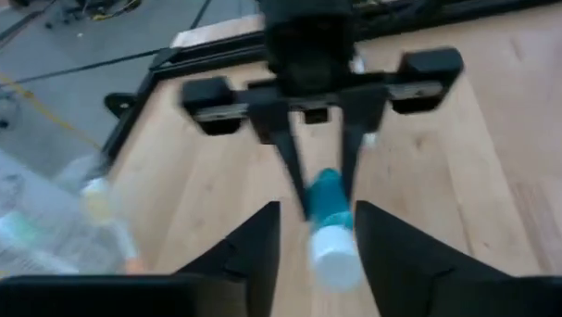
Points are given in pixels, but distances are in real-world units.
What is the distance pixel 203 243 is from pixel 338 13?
287mm

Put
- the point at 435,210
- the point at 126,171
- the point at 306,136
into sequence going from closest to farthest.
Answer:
the point at 435,210
the point at 306,136
the point at 126,171

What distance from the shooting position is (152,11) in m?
3.425

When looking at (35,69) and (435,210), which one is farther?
(35,69)

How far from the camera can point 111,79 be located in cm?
270.8

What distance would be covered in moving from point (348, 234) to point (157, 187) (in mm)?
358

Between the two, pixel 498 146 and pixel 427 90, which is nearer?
pixel 427 90

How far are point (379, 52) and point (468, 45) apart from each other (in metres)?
0.120

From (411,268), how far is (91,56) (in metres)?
3.890

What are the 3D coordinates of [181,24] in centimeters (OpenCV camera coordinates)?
(-96.5, -130.5, 293.4)

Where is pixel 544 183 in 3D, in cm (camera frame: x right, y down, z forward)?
(24.7, 2.4, 27.1)

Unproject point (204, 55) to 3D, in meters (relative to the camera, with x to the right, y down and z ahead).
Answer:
(-0.154, -0.207, 0.603)

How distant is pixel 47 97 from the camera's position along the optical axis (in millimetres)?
2887

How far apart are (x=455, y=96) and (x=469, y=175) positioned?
11.6 centimetres

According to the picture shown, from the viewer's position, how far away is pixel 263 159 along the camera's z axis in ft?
1.311

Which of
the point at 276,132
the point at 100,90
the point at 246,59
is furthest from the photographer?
the point at 100,90

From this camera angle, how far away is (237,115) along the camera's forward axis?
8.81 inches

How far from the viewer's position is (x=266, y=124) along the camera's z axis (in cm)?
19.3

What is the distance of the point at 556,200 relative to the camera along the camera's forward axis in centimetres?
25.9

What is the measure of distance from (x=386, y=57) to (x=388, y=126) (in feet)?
0.452

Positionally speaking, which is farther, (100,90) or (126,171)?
(100,90)

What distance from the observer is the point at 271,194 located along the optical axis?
1.188 feet

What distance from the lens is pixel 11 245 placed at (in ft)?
0.888
